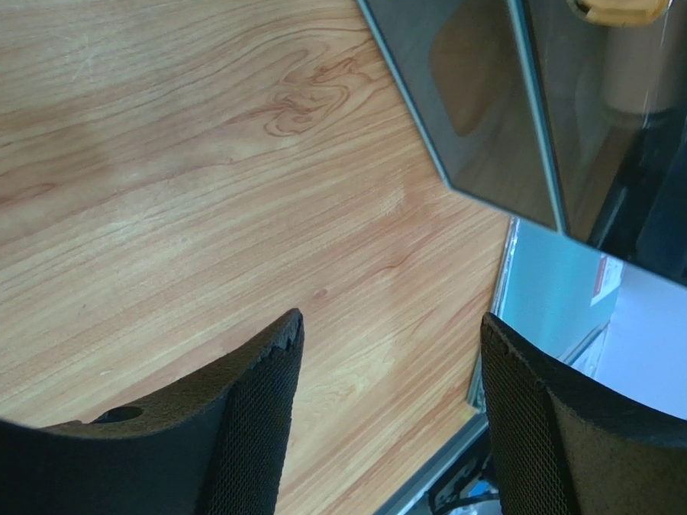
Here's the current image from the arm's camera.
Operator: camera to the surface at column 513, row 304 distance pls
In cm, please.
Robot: 43.1 cm
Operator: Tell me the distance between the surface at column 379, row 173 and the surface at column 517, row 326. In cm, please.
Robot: 26.0 cm
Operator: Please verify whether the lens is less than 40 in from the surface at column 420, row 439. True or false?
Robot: true
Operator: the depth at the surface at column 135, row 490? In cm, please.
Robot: 5.6 cm
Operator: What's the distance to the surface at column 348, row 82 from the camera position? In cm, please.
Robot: 22.8 cm
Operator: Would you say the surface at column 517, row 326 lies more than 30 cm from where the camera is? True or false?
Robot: true
